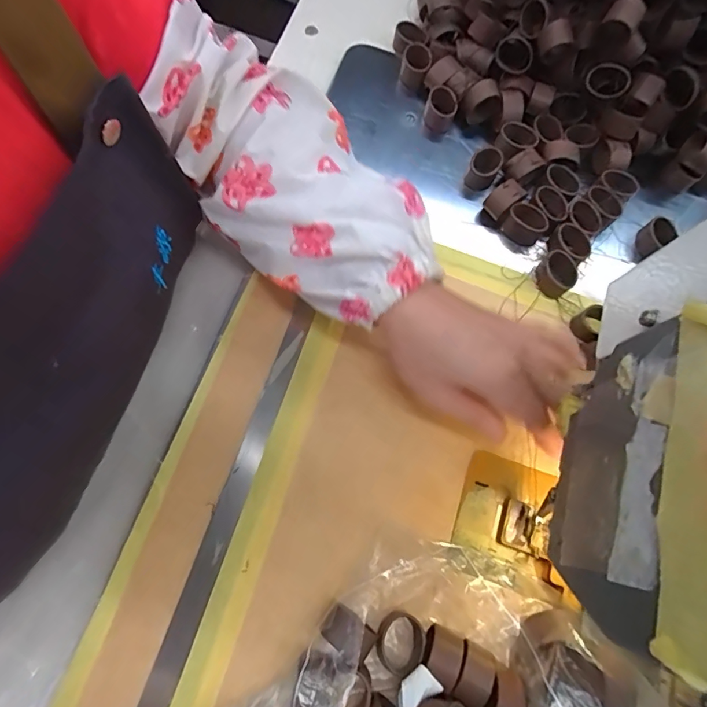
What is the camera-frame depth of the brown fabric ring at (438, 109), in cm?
38.1
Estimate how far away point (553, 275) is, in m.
0.338
